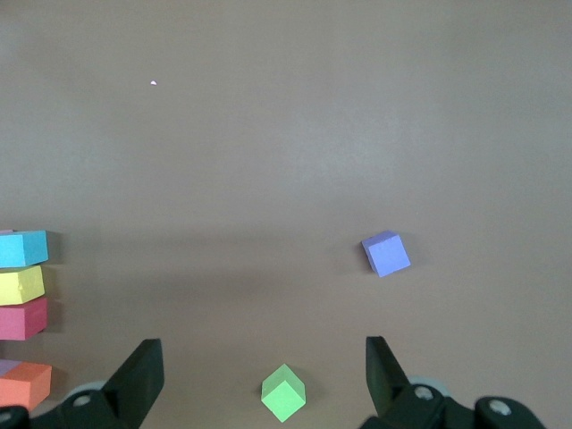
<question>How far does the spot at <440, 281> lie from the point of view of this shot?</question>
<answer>66.5 cm</answer>
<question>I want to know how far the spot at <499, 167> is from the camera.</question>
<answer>64.2 cm</answer>
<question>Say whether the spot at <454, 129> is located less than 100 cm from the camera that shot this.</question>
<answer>yes</answer>
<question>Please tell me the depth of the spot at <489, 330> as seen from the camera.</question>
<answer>67.2 cm</answer>
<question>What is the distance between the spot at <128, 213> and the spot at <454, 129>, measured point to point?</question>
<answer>63.5 cm</answer>
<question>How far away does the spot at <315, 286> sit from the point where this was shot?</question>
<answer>67.0 cm</answer>
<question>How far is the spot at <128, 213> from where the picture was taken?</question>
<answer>66.3 cm</answer>
